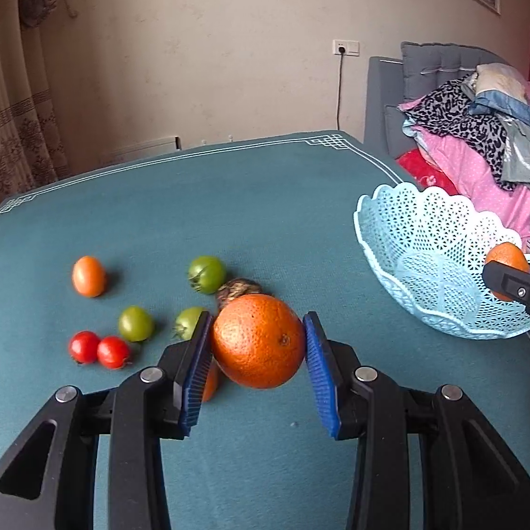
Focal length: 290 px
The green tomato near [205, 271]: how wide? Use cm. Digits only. 3.4
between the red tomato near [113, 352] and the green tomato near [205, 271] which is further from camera green tomato
